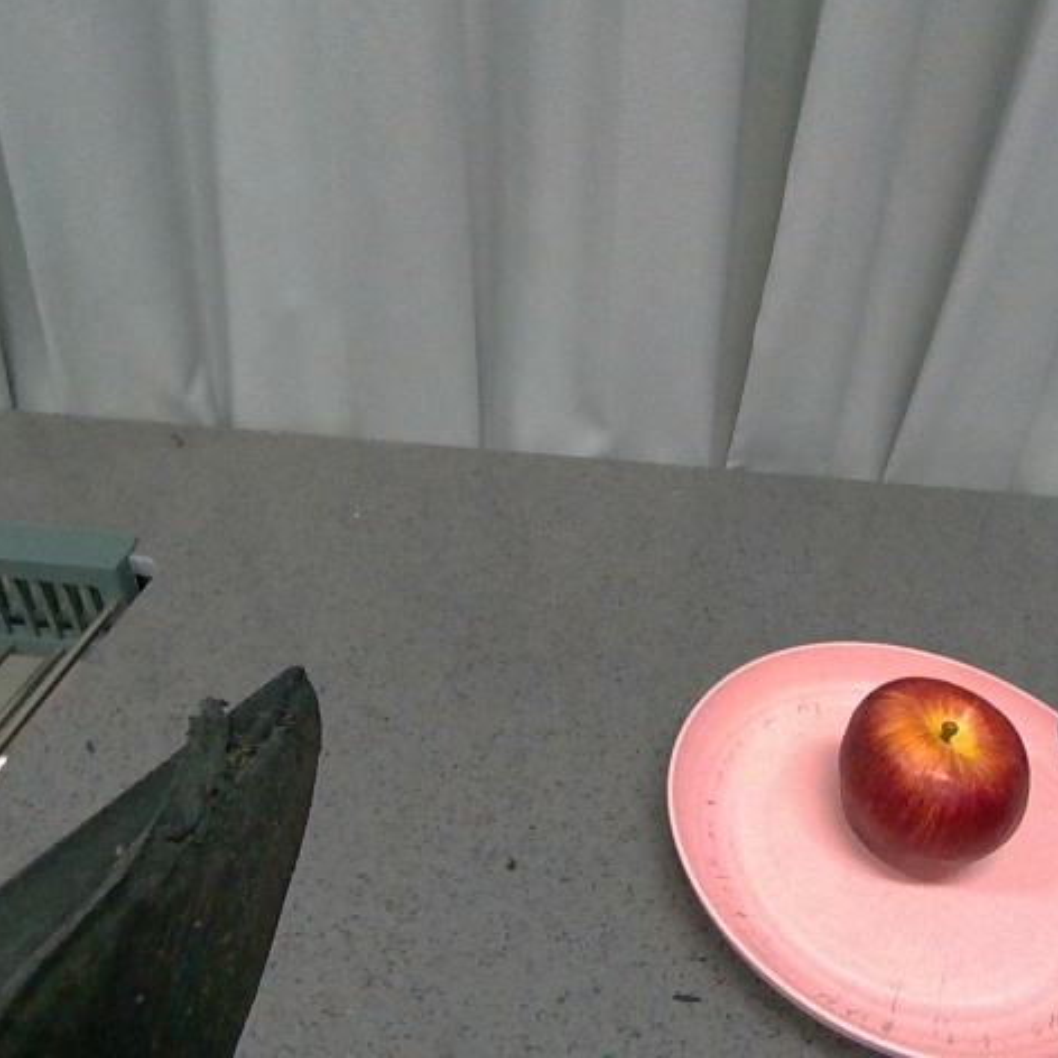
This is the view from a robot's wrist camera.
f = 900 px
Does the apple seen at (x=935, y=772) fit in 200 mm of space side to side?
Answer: yes
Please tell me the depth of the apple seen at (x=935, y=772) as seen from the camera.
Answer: 14.6 in, roughly.
